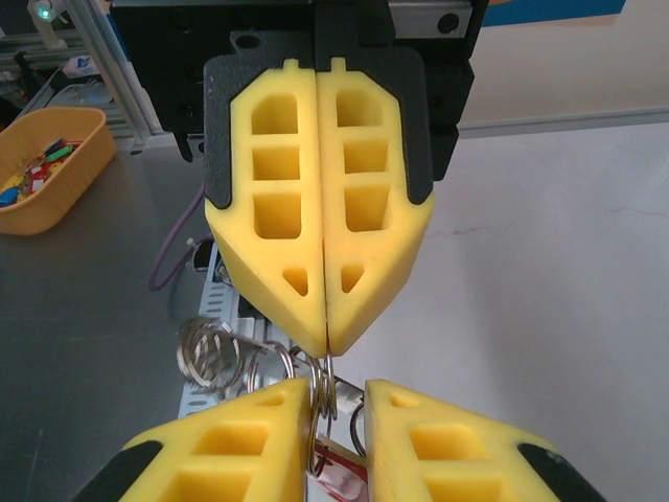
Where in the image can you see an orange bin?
[47,174]

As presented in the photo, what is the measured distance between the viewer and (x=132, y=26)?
10.4 cm

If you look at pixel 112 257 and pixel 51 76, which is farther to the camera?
pixel 51 76

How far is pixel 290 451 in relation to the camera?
0.064m

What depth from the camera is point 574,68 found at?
68.4cm

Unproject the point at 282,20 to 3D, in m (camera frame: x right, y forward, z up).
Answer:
(-0.013, 0.109, 0.062)

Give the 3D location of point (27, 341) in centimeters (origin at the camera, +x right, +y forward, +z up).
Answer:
(-35.6, 47.4, -10.6)

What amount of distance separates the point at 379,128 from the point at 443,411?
0.201ft

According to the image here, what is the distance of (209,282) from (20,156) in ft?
1.455

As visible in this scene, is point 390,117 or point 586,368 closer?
point 390,117

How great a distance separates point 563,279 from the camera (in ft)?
1.552

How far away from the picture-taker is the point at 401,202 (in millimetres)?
90

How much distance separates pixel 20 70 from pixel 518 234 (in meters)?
1.158

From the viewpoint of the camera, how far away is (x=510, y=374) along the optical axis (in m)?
0.407

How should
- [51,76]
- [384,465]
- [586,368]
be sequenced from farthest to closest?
[51,76] → [586,368] → [384,465]

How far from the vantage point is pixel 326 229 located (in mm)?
88

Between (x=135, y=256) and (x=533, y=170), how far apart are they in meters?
0.573

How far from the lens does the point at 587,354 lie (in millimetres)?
414
